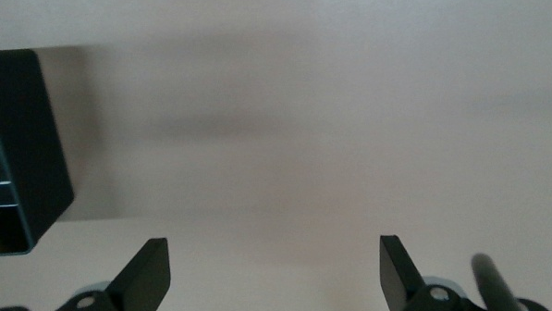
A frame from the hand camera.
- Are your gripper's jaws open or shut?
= Your gripper's jaws are open, with a wide gap between them.
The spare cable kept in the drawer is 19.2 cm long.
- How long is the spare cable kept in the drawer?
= The spare cable is 19.2 cm long.
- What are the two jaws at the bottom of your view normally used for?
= Gripping and holding objects.
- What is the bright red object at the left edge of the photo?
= It's black, not red.
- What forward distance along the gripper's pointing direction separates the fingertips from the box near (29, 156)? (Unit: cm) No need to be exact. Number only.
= 25
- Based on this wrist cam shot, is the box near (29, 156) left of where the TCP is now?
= Yep.
